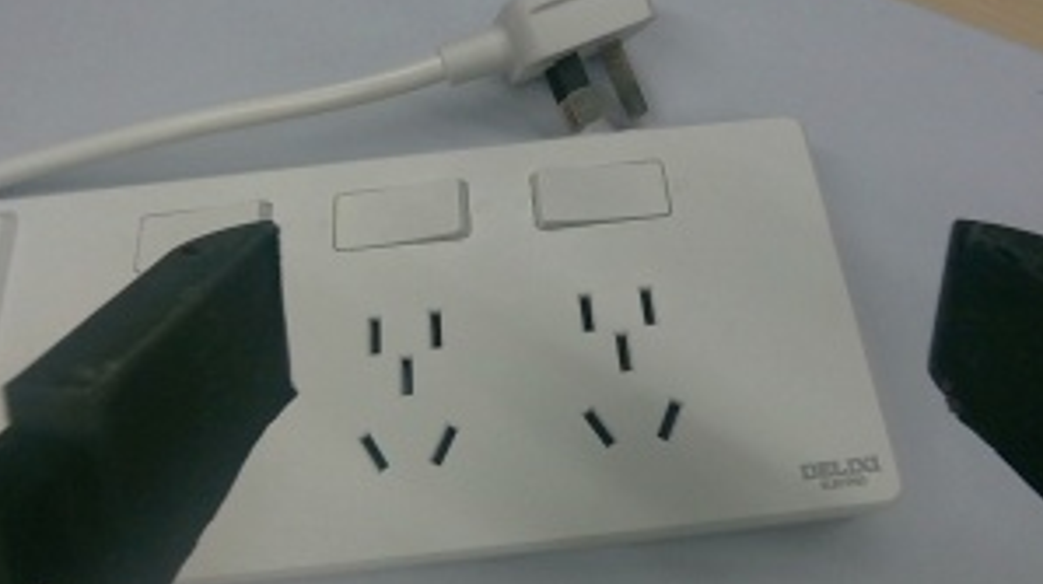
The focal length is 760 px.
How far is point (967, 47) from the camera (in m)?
0.209
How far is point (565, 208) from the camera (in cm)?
16.6
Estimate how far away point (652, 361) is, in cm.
15.2
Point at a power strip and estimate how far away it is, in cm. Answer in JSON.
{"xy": [582, 379], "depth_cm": 15.2}
